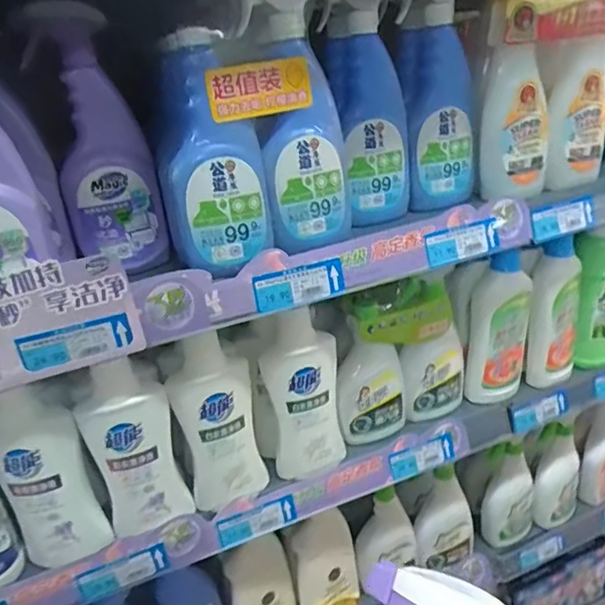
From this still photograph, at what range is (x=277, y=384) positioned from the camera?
64.1 centimetres

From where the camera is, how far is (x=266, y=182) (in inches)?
21.69

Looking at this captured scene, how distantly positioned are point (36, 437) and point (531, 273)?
2.234 ft

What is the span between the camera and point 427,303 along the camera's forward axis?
0.72 metres

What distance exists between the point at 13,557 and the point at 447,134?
707mm

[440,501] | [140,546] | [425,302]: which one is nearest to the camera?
[140,546]

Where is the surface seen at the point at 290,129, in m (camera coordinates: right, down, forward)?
(-0.012, -0.180, 0.558)

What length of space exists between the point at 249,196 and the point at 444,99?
0.981ft

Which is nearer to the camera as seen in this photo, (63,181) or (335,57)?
(63,181)

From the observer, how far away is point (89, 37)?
52.4 cm

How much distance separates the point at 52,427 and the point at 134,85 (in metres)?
0.38

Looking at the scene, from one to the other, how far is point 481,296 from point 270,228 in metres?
0.35

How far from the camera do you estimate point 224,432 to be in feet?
2.05

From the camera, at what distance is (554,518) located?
971mm

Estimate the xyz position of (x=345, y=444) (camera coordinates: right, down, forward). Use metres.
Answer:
(0.060, 0.196, 0.743)

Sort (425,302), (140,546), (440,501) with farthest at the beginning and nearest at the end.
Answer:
(440,501), (425,302), (140,546)

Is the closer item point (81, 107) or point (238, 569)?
point (81, 107)

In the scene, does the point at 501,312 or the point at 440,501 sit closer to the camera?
the point at 501,312

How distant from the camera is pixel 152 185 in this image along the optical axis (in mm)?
578

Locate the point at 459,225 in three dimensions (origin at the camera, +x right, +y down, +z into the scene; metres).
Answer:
(0.181, -0.089, 0.619)

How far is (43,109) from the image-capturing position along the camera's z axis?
59.0cm

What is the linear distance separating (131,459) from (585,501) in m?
0.85

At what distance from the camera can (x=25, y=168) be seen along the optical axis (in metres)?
0.47
